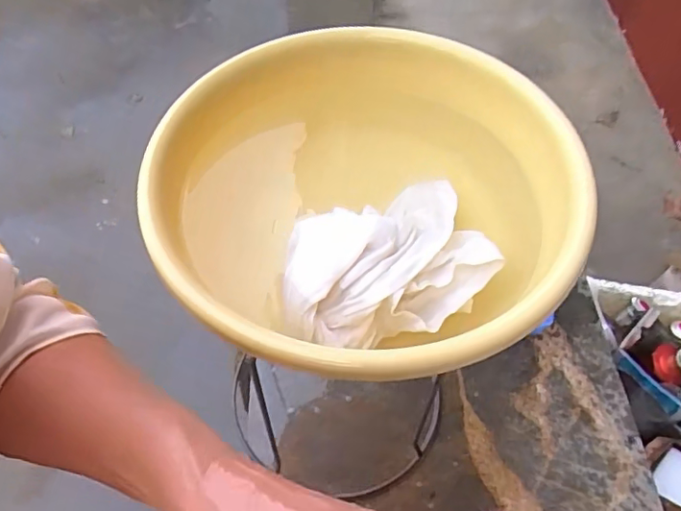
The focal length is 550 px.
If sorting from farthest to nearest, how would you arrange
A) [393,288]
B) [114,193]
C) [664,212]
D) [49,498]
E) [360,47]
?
[664,212] → [114,193] → [49,498] → [360,47] → [393,288]

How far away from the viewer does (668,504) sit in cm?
90.6

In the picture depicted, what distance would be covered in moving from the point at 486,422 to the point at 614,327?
51.2 centimetres

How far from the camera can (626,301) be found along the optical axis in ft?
4.081

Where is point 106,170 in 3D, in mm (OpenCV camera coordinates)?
(-686, -249, 1606)

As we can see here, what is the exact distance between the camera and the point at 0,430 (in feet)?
1.016

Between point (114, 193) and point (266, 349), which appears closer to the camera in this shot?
point (266, 349)

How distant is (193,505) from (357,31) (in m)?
0.478

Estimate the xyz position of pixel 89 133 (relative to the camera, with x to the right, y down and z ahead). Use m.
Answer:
(-0.783, -0.383, 1.715)

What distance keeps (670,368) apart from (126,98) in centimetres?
170.5

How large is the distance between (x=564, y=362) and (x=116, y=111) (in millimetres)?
1511

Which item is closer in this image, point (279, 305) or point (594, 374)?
point (279, 305)

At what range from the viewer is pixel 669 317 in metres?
1.268

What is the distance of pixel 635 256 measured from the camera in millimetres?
1705

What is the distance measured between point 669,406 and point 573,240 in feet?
2.637

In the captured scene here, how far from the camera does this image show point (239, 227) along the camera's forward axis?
0.513 metres

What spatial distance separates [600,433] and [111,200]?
135.5cm

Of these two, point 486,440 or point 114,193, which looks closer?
point 486,440

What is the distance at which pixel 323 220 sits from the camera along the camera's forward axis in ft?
1.661

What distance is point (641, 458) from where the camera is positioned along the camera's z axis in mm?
889

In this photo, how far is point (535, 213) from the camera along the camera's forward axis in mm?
555

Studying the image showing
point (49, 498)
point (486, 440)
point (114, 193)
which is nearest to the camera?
point (486, 440)

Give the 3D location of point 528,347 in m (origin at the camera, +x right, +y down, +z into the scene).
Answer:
(0.338, 0.165, 1.000)
